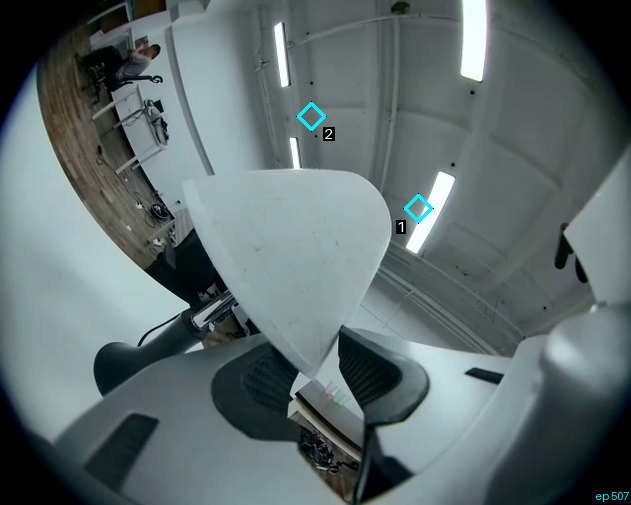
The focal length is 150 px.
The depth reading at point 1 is 2.3 m.
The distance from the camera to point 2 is 2.5 m.
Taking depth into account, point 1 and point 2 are 2.8 m apart.
